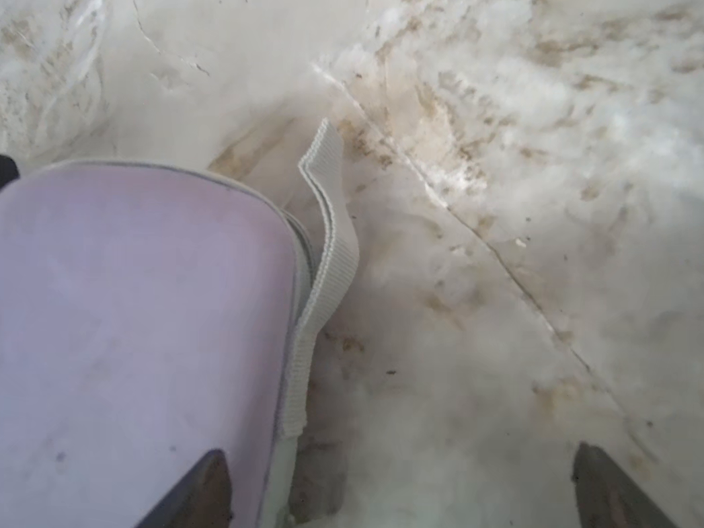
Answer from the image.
how far away is the point at (555,294) from the camera in this shot
No need to be exact.
Roughly 5 inches
If I'm looking through this camera, how far away is the point at (687,202)? No need to be exact.
Roughly 4 inches
which is nearer, the point at (72,7) or the point at (355,57)
The point at (355,57)
When you look at this picture and think about how far things are from the camera, which would you say is nearer, the point at (600,105) or the point at (354,171)?
The point at (600,105)
What depth would a depth sensor at the camera report for the point at (622,261)? No need to be exact.
Roughly 4 inches
